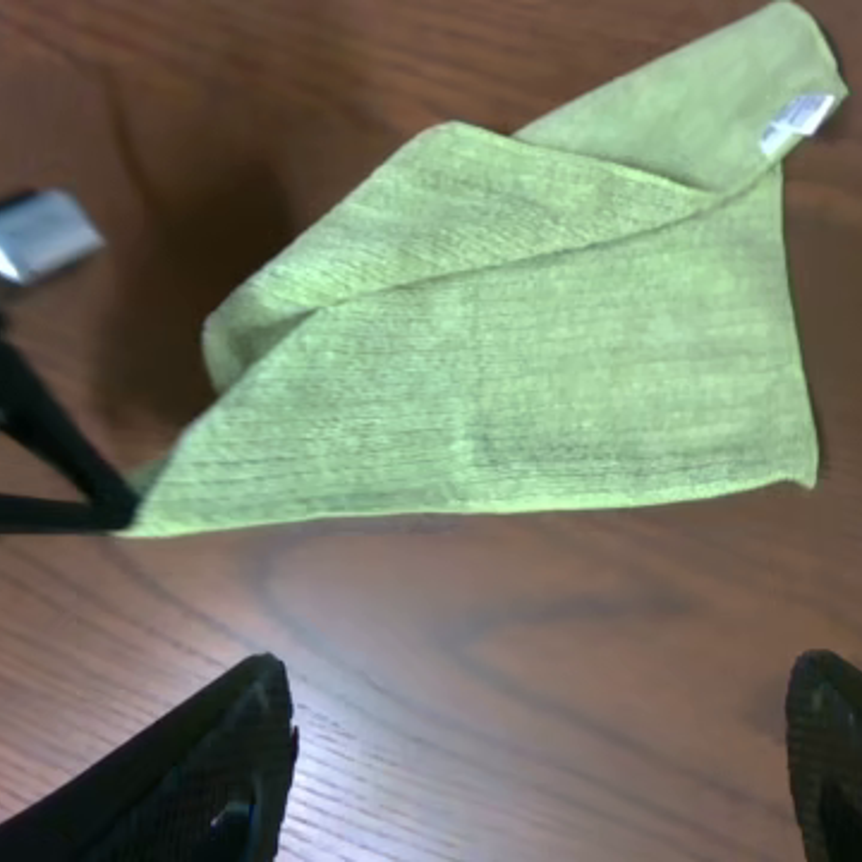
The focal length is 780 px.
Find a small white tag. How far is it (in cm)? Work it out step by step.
Pixel: (805, 111)
Opposite edges: (765, 154), (825, 93)
Size in the image = sqrt((825 - 765)**2 + (154 - 93)**2) = 86 px
True size ~ 4.0 cm
Distance = focal length * true size / size in the image = 780 * 4.0 / 86 = 36.3 cm
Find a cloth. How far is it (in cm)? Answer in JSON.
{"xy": [506, 348], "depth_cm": 35.5}
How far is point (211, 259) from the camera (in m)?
0.39
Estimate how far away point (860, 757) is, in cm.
7.5
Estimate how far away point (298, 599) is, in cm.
34.9
